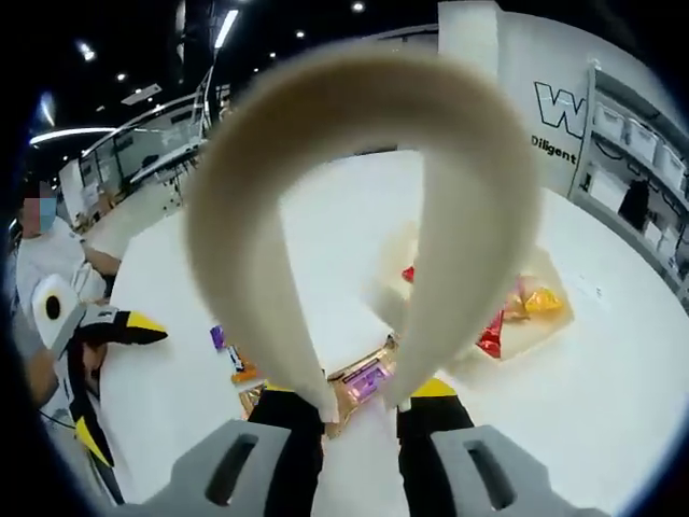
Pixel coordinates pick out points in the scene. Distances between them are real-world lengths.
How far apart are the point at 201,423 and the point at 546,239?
0.537m

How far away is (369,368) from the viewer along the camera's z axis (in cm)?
14.6

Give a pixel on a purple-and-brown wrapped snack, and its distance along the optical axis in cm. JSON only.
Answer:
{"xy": [364, 379], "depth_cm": 13.9}

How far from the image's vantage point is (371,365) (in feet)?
0.488

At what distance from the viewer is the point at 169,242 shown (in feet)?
0.965

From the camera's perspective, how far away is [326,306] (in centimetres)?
20.4

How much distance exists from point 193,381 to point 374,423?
0.148 m

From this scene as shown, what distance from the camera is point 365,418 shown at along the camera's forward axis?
128 millimetres

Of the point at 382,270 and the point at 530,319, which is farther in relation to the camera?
the point at 382,270

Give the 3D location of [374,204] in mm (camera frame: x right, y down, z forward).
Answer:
(29, -106, 370)

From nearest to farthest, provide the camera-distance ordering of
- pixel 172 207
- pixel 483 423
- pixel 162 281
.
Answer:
pixel 483 423
pixel 162 281
pixel 172 207

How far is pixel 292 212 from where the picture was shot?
0.347 m

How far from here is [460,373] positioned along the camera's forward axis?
15.2 cm

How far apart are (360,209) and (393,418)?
29.8 centimetres

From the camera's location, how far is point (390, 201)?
37.9 cm

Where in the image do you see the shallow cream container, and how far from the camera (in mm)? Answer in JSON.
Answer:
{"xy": [526, 332], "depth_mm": 162}

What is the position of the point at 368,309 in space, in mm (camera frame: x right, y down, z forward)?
(11, 38, 202)

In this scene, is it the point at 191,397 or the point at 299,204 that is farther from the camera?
the point at 299,204

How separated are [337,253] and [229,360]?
165 mm
